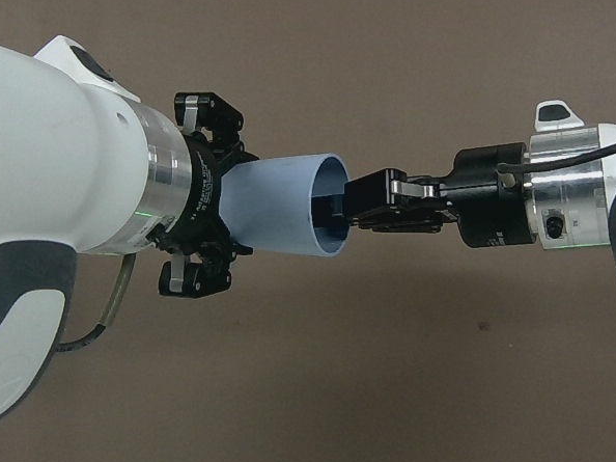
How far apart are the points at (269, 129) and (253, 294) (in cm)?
19.8
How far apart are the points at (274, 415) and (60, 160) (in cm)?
60.2
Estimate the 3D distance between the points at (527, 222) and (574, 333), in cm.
40.5
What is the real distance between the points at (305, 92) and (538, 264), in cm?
34.8
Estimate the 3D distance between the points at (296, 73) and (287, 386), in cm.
37.4
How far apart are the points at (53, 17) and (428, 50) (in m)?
0.459
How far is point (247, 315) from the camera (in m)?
0.840
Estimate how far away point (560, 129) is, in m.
0.504
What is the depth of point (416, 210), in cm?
52.4
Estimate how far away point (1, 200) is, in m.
0.272
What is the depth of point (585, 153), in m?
0.473
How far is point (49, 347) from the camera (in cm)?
32.1
